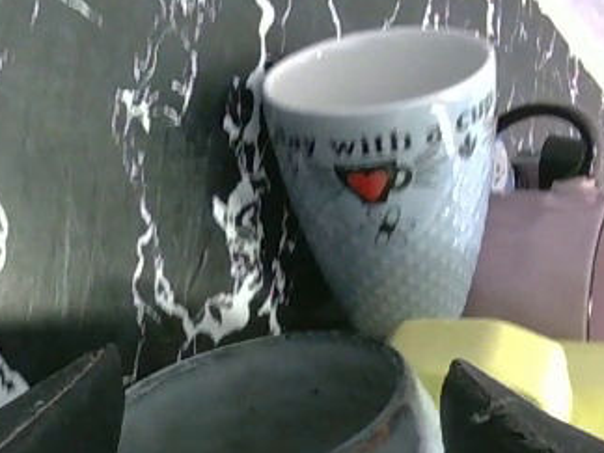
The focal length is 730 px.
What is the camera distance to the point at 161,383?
0.180 m

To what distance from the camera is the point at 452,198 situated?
21.1cm

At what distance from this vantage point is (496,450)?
0.105m

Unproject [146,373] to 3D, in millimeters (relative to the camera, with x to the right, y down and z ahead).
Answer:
(-43, 41, 198)

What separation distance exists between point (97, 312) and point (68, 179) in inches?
1.35

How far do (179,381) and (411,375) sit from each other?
62 mm

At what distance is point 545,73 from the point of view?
46.9cm

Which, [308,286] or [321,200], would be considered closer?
[321,200]

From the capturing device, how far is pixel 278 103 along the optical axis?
20.8 centimetres

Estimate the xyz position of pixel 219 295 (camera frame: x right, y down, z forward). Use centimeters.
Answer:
(-2.5, 2.1, 22.2)

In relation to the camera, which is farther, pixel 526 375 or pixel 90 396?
pixel 526 375

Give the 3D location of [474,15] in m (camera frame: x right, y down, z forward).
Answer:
(0.086, -0.105, 0.375)

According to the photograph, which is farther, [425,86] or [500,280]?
[500,280]

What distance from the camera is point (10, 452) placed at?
3.58 inches

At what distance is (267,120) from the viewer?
0.219 metres

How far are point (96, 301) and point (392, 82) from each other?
10.4 centimetres

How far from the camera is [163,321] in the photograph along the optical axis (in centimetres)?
20.3

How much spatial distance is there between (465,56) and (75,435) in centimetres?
15.5

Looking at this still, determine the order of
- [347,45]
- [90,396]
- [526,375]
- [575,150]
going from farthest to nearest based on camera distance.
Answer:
[575,150] > [347,45] > [526,375] > [90,396]

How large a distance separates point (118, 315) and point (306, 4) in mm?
130

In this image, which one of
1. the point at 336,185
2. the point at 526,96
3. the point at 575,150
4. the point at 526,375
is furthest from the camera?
the point at 526,96

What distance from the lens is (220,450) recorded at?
6.97 inches

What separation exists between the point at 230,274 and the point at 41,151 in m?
0.075
